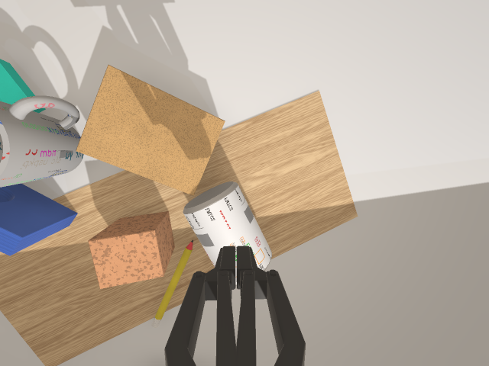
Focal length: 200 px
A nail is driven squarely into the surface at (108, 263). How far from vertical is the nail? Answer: 0 deg
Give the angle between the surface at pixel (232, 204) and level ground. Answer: 33 deg
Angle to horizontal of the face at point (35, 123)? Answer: 88 deg
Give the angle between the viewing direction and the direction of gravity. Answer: 13 deg
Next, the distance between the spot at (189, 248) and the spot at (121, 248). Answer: 9.3 centimetres
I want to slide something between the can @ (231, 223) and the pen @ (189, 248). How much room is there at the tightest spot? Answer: 2.5 centimetres
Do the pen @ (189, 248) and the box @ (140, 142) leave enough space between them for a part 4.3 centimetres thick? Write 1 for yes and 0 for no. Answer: 1
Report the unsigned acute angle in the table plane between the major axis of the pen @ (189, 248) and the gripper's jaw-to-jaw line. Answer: 66 deg
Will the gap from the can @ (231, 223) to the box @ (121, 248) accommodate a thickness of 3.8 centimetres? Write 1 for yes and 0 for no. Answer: 0
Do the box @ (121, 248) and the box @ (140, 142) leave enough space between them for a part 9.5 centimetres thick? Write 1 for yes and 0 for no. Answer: 0
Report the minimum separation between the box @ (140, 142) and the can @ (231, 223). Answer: 0.9 centimetres
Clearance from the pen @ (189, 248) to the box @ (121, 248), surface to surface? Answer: 1.4 centimetres
